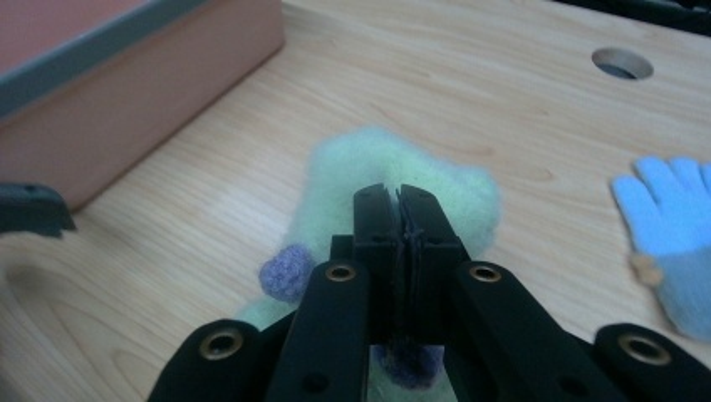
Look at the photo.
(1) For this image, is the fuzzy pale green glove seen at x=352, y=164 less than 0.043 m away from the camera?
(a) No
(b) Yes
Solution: a
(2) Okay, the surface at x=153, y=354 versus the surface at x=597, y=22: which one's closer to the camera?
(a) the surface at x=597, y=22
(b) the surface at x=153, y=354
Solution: b
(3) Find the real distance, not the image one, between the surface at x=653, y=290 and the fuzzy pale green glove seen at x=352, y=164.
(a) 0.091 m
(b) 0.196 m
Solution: b
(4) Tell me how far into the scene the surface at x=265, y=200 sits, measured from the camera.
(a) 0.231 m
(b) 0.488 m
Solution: a
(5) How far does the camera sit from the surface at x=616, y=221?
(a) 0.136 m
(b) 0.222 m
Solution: b
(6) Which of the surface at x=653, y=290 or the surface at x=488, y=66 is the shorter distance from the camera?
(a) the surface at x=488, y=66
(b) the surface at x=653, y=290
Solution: b
